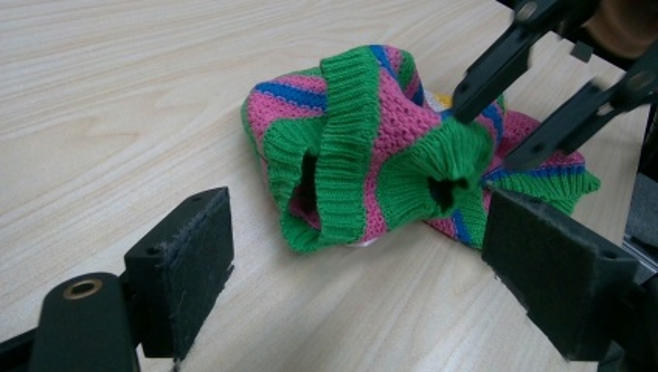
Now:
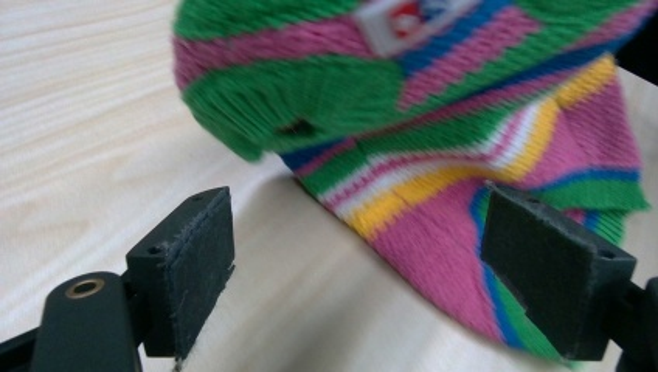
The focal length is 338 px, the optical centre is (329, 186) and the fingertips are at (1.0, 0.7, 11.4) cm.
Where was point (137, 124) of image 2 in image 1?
[173, 69]
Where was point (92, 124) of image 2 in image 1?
[137, 67]
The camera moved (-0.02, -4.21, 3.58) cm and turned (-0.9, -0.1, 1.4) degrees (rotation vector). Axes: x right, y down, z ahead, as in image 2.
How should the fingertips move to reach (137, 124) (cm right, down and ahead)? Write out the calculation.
Same point in image 1: (173, 69)
Lens distortion: small
With the camera's turn undone = (173, 69) rotated by (0.9, 0.1, -1.4) degrees = (170, 67)
Shift in y = 67 − 124 = -57 px
Pixels from centre = 67 − 186 = -119 px
Depth = (focal length × move down − pixels from centre × move ahead) ÷ shift = (338 × (-4.21) − (-119) × 3.58) ÷ (-57) = (-1422.98 − (-426.02)) ÷ (-57) = -996.96 ÷ (-57) = 17.5 cm
Right of the camera = (x − centre x) × depth ÷ focal length = (137 − 329) × 17.5 ÷ 338 = -9.9 cm
Down from the camera = (y − centre y) × depth ÷ focal length = (124 − 186) × 17.5 ÷ 338 = -3.2 cm
From the fingertips = (right, down, depth) − fingertips = (-9.9, -3.2, 17.5) − (1.0, 0.7, 11.4) = (-10.9, -3.9, 6.1) cm
Would closing now pinch that exact spot? no
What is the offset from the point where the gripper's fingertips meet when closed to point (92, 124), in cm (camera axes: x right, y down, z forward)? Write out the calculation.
Same point in image 1: (137, 67)
Lens distortion: small
With the camera's turn undone = (137, 67) rotated by (0.9, 0.1, -1.4) degrees = (134, 66)
Shift in y = 66 − 124 = -58 px
Pixels from centre = 66 − 186 = -120 px
Depth = (focal length × move down − pixels from centre × move ahead) ÷ shift = (338 × (-4.21) − (-120) × 3.58) ÷ (-58) = (-1422.98 − (-429.6)) ÷ (-58) = -993.38 ÷ (-58) = 17.1 cm
Right of the camera = (x − centre x) × depth ÷ focal length = (92 − 329) × 17.1 ÷ 338 = -12.0 cm
Down from the camera = (y − centre y) × depth ÷ focal length = (124 − 186) × 17.1 ÷ 338 = -3.1 cm
From the fingertips = (right, down, depth) − fingertips = (-12.0, -3.1, 17.1) − (1.0, 0.7, 11.4) = (-13.0, -3.8, 5.7) cm
Would closing now pinch that exact spot? no
